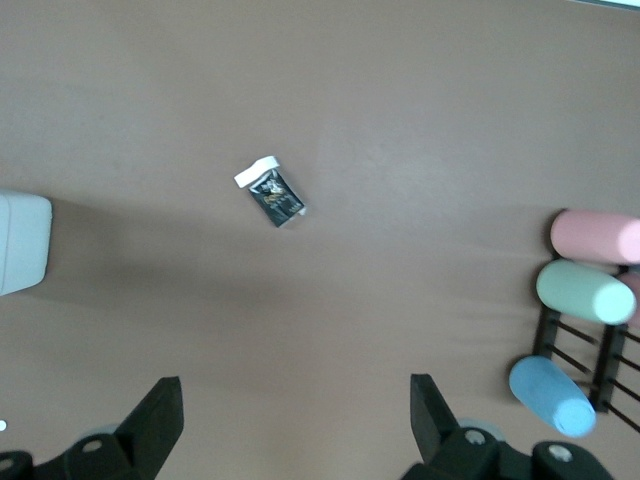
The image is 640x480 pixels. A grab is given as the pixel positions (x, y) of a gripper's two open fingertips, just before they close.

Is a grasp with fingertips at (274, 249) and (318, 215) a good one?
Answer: No

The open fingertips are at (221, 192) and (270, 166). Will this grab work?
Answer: No

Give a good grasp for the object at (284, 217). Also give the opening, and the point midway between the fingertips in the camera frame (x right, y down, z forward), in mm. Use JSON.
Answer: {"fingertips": [[253, 206], [294, 178]], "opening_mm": 74, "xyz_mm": [-73, -74, 585]}

